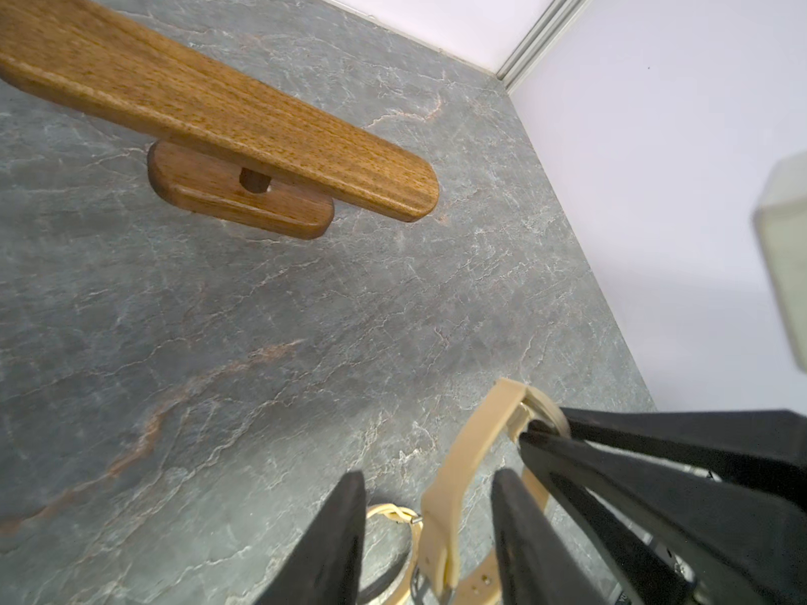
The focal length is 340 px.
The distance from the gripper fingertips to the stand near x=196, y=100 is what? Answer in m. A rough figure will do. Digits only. 0.22
